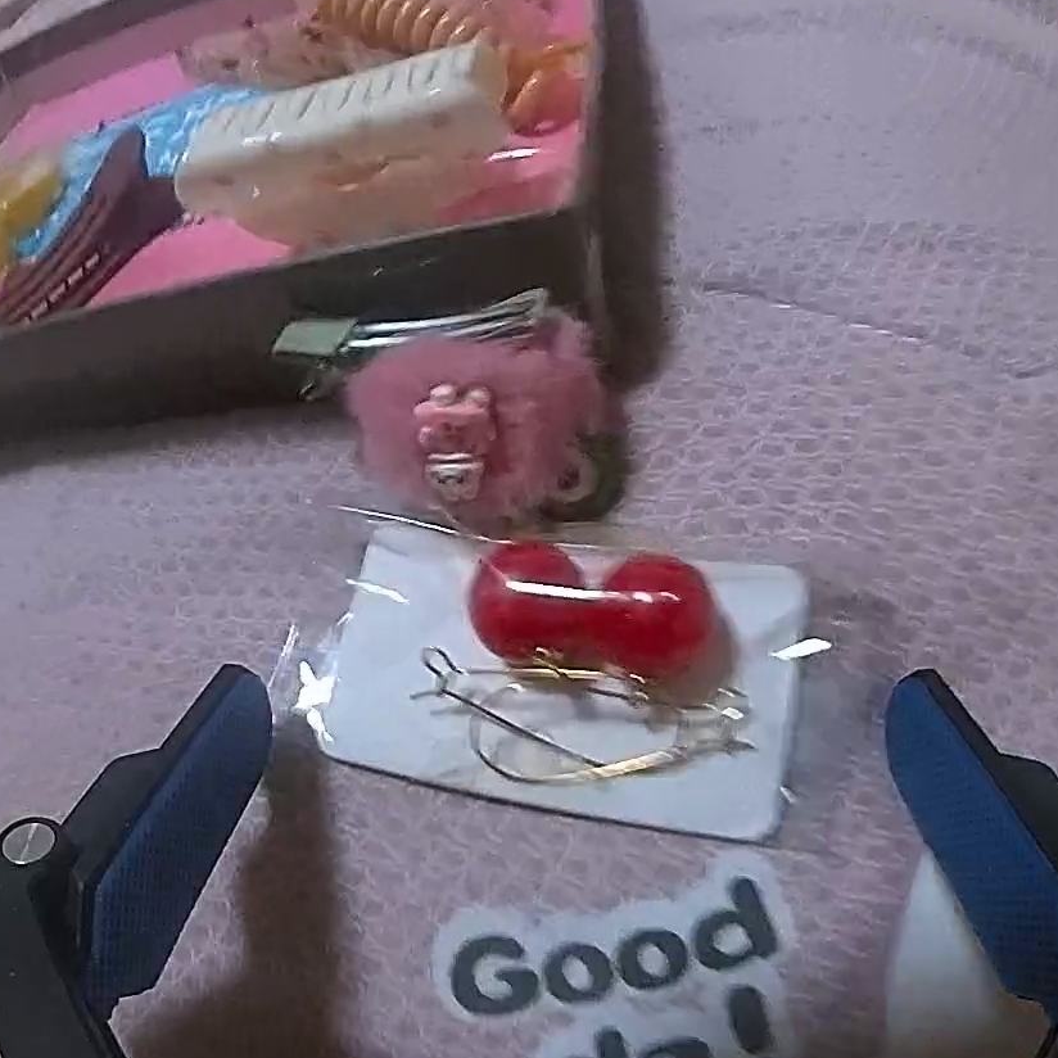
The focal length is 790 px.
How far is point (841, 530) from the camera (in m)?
0.118
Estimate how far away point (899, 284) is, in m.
0.143
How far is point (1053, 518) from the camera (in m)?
0.112
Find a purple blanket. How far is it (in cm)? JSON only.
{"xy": [1016, 311], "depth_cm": 13.6}
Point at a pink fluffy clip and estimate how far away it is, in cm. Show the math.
Position in the image: (480, 433)
Edge pixels: (361, 446), (607, 404)
Size in pixels = sqrt((607 - 361)^2 + (446 - 404)^2) = 250 px
Actual size ≈ 3.9 cm
Depth = focal length * actual size / size in pixels = 790 * 3.9 / 250 = 12.3 cm
